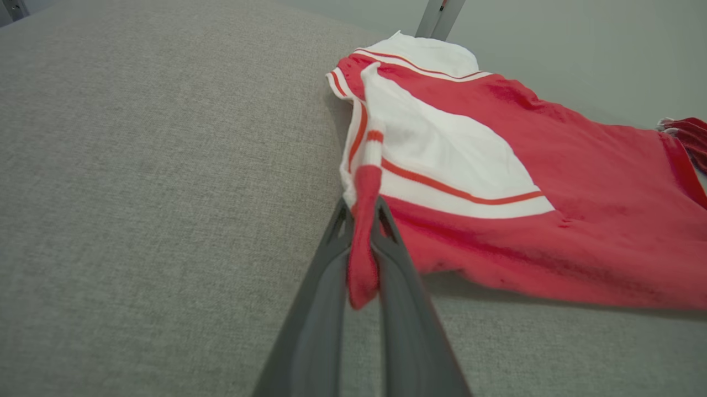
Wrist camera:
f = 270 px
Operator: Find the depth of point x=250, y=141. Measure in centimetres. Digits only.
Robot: 16.5
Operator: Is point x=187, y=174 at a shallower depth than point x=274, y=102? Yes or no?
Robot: yes
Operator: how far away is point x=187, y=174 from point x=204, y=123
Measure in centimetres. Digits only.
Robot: 4.0
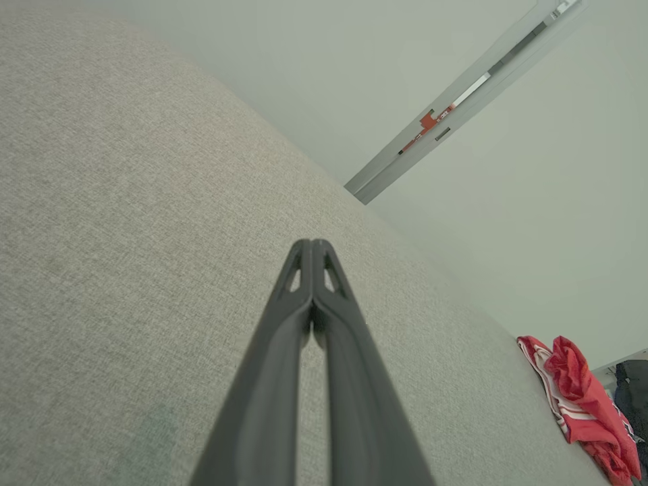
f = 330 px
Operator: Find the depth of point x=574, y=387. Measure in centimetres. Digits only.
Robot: 50.1
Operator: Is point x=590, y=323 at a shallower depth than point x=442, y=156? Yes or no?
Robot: no
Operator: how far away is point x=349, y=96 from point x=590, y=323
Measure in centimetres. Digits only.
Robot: 94.2
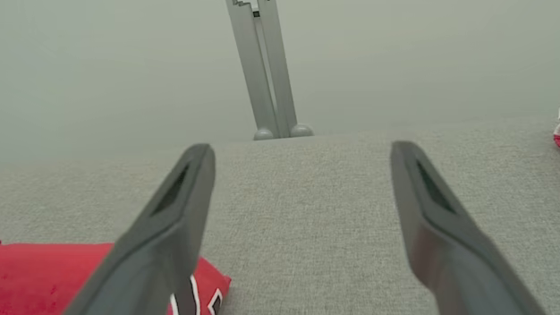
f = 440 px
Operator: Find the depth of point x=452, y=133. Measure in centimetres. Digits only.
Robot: 42.5
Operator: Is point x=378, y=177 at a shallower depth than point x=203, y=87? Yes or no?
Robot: yes
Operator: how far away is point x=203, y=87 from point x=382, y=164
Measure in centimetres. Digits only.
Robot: 47.5
